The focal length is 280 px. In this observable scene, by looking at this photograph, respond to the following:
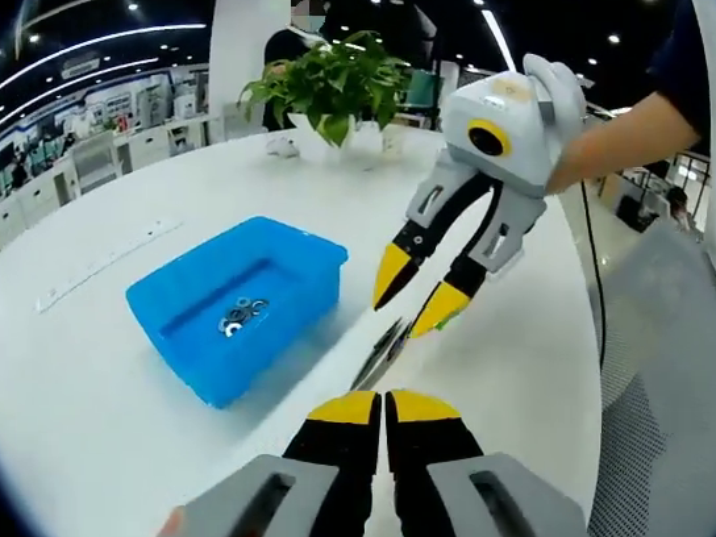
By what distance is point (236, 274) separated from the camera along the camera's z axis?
27.4cm

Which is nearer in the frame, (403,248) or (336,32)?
(403,248)

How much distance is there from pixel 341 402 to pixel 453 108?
0.159 metres

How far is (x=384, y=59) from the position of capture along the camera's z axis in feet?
1.686

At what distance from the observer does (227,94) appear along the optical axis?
247.3cm

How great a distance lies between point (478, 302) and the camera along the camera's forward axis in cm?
27.0

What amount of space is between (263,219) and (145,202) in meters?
0.401

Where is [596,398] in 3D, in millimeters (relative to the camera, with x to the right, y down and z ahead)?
(212, 120, 160)

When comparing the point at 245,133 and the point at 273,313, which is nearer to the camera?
the point at 273,313

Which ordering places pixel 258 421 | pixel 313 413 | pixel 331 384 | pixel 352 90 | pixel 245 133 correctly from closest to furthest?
pixel 313 413 → pixel 258 421 → pixel 331 384 → pixel 352 90 → pixel 245 133

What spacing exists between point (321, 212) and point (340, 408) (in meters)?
0.358

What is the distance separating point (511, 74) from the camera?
0.116 m

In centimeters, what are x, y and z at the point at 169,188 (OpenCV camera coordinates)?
(-43.4, -17.8, 50.9)

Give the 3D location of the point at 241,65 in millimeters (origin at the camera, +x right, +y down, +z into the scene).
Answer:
(-1379, -2282, 2333)

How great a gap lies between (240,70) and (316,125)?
2.951m

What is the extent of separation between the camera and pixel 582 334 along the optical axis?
0.226 metres

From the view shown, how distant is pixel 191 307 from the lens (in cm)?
23.1

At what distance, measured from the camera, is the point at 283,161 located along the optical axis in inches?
26.90

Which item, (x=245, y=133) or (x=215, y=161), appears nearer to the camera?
(x=215, y=161)

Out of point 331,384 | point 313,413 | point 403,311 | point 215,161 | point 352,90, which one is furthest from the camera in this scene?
point 215,161

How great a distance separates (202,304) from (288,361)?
109 mm

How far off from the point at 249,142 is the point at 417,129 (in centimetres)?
106.1

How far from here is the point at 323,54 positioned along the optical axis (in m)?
0.516
